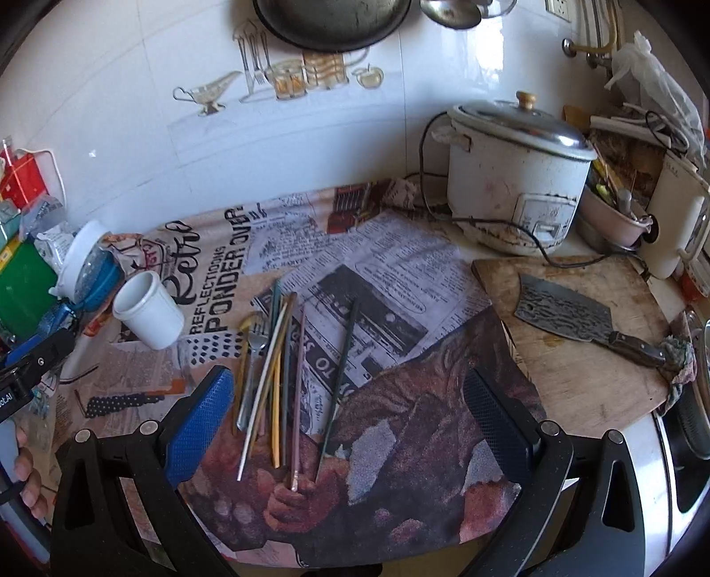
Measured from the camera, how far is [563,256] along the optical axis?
1.191 ft

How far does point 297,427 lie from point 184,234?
477 mm

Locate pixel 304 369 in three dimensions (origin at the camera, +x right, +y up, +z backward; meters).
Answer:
(-0.050, -0.089, -0.310)

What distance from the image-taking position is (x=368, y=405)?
27.2 cm

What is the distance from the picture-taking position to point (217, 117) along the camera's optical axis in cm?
37.4

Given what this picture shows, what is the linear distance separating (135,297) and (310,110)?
422 millimetres

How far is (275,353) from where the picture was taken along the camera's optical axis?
1.042 feet

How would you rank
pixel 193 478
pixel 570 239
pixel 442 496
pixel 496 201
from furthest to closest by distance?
pixel 570 239
pixel 496 201
pixel 193 478
pixel 442 496

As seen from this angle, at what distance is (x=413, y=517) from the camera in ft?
0.611

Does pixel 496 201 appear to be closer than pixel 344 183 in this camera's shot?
Yes

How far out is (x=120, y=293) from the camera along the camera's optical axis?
0.312 m

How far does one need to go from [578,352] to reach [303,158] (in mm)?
538

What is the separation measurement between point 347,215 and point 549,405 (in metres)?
0.456

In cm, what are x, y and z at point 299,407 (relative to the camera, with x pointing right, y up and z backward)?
(-5.2, -12.3, -27.6)

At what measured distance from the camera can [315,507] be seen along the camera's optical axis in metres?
0.203

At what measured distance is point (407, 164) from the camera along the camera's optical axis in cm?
49.3

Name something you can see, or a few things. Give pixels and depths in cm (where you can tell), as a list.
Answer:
- white cup (149, 309): 29.8 cm
- cleaver (577, 320): 26.6 cm
- wooden board (577, 377)
- rice cooker (515, 178): 28.7 cm

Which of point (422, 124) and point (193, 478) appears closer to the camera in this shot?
point (193, 478)
